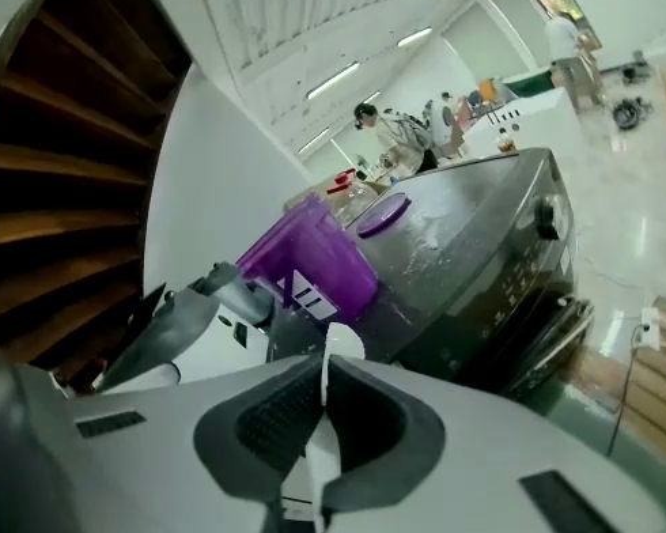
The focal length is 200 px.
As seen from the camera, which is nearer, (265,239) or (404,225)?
(265,239)

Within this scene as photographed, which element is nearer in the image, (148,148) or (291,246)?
(291,246)

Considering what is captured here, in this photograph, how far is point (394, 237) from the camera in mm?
380

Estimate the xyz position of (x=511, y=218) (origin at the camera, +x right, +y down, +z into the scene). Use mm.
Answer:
(207, -54, 190)

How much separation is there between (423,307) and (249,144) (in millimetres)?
1663

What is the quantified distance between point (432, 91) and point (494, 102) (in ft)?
5.077

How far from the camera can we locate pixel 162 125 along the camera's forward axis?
1.032m

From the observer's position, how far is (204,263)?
144.2 cm

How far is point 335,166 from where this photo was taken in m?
6.003

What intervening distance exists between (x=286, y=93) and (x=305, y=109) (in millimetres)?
891

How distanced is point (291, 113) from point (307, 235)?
14.408ft

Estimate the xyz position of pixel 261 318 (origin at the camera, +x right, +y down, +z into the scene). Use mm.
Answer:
(-384, 285, 1062)

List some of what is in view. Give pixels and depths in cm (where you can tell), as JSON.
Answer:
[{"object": "bucket", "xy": [309, 260], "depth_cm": 23.7}, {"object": "scoop", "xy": [337, 344]}]

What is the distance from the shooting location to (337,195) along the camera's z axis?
0.945 meters

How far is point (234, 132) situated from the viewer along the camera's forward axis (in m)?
1.286

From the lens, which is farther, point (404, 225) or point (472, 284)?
point (404, 225)

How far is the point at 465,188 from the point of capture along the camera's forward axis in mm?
313

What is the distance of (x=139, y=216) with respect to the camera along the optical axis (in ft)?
3.780
